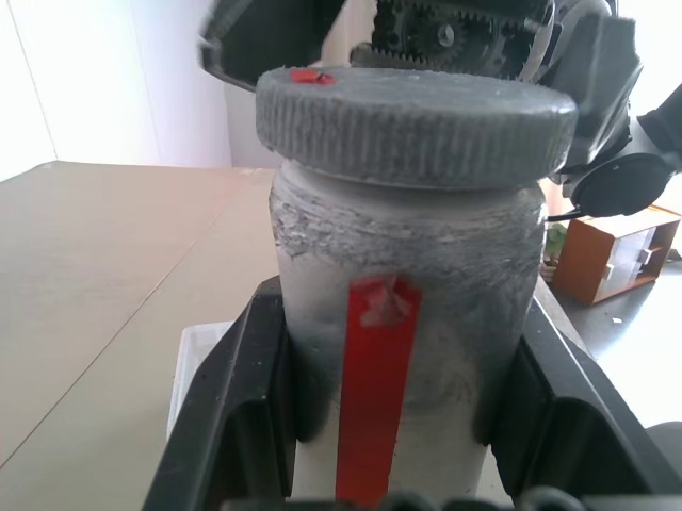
The 3D distance between the surface at (424,56) and the surface at (152,313) comes to 34 cm.
The surface at (288,170) is at a depth of 6 cm.
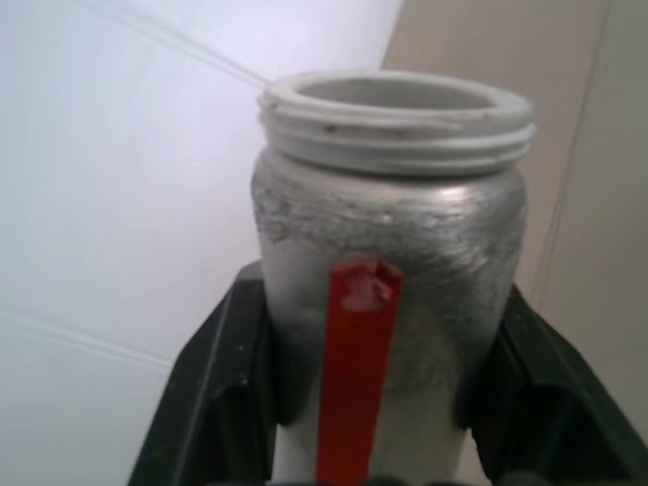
The 3D distance between the surface at (598,52) and the jar located at (392,273) comes to 24 cm.
The surface at (598,52) is at a depth of 22 cm.
